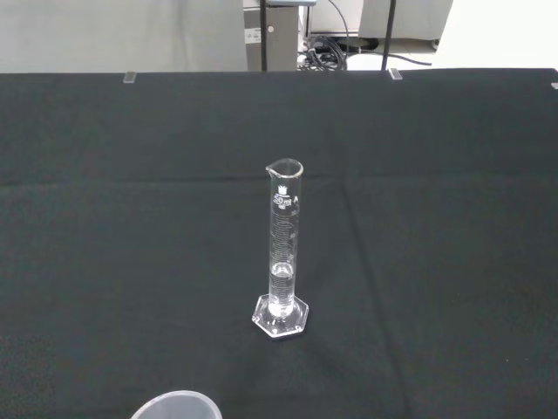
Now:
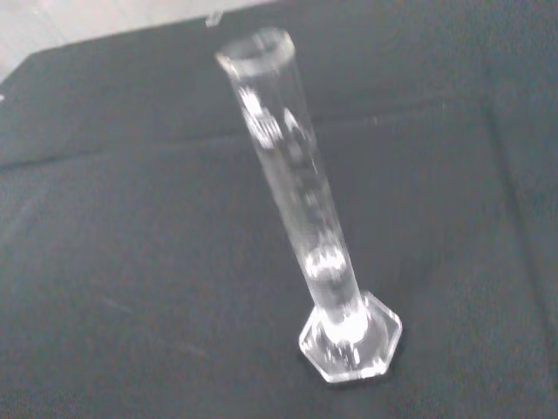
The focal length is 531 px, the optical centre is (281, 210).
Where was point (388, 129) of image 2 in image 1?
hidden
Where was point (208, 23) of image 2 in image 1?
[125, 80]
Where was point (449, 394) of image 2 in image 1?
[335, 341]
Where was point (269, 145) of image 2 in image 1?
[283, 208]
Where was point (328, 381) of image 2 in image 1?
[271, 336]
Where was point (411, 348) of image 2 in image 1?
[314, 319]
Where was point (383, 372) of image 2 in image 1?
[300, 331]
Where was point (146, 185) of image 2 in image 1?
[109, 211]
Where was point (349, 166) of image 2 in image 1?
[263, 212]
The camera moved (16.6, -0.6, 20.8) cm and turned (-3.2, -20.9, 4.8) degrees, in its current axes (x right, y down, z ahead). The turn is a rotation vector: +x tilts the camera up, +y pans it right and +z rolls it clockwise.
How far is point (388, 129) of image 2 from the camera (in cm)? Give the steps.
In image 1: hidden, so can't triangulate
Estimated depth ~ 47.2 cm
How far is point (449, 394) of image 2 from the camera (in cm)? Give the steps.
In image 1: (335, 341)
Lens distortion: small
Without the rotation = (335, 341) rotated by (3.2, 20.9, -4.8) degrees = (557, 309)
Disparity in x = 557 - 449 = 108 px
Pixels from centre = 557 - 281 = 276 px
Depth = (focal length * move right - pixels from centre * move ahead) / disparity = (531 * 16.6 - 276 * 20.8) / 108 = (8814.6 - 5740.8) / 108 = 3073.8 / 108 = 28.5 cm
